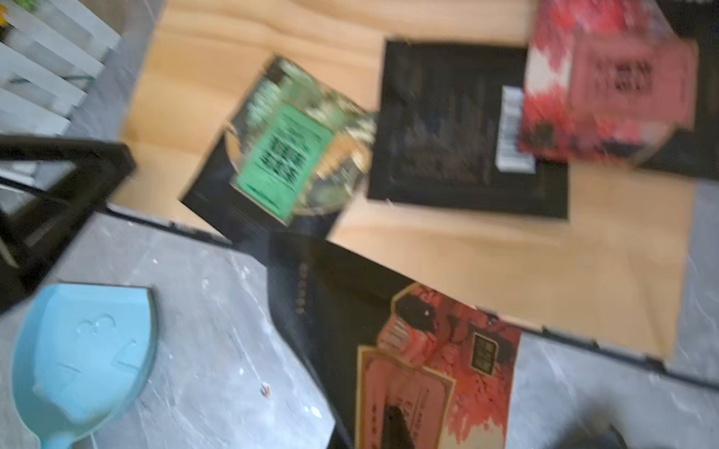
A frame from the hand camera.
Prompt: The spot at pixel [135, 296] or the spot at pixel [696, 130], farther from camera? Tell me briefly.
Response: The more distant is the spot at pixel [135, 296].

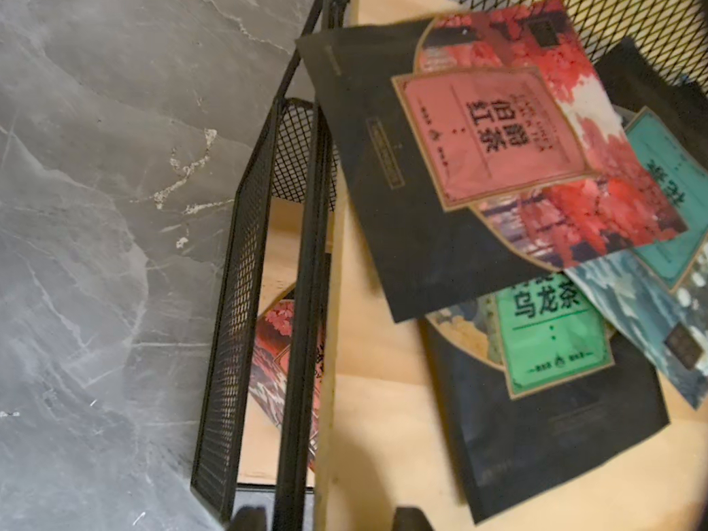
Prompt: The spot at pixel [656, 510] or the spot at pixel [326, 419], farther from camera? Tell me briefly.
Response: The more distant is the spot at pixel [656, 510].

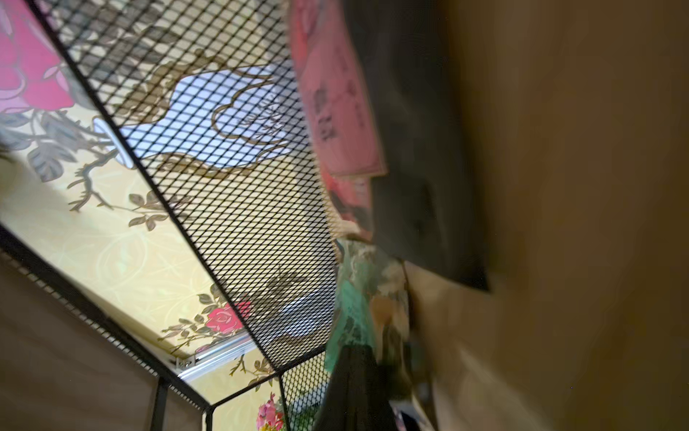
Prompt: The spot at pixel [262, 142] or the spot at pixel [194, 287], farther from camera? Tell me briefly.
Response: The more distant is the spot at pixel [194, 287].

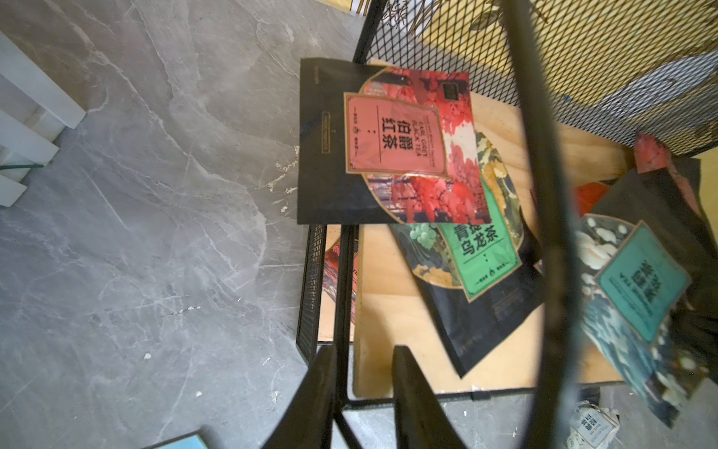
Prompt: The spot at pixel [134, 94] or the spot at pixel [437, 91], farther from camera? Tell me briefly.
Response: The more distant is the spot at pixel [134, 94].

